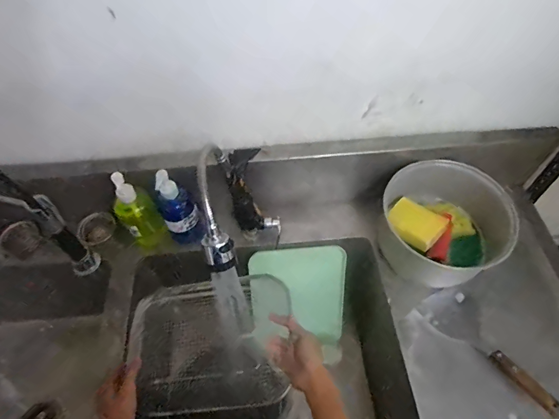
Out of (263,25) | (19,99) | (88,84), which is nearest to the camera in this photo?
(19,99)

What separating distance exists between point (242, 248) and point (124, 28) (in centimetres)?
46.8

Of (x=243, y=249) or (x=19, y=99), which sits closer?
(x=19, y=99)

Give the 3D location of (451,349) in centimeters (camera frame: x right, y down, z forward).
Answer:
(30.7, 25.0, 66.8)

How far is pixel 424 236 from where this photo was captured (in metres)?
0.746

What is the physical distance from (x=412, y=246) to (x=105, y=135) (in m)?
0.677

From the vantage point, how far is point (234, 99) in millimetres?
869

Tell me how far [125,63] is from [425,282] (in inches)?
27.71

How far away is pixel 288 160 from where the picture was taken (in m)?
0.740

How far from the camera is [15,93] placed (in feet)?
1.980

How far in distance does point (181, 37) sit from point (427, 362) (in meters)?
0.752

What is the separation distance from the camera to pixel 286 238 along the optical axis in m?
0.892

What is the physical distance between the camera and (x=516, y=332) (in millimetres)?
700

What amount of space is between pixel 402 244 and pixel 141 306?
50.6 centimetres

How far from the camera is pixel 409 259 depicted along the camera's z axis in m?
0.741

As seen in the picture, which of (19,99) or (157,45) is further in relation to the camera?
(157,45)

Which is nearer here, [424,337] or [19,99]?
[19,99]

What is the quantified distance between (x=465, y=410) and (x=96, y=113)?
2.809ft

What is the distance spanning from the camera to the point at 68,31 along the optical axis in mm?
561

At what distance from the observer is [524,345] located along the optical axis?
2.242 ft

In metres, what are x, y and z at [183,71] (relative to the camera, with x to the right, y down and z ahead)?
(-0.200, -0.288, 0.783)

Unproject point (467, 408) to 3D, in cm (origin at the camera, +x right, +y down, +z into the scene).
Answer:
(31.2, 33.0, 62.0)

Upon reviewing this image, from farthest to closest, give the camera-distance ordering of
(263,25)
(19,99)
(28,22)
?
(263,25) > (19,99) > (28,22)
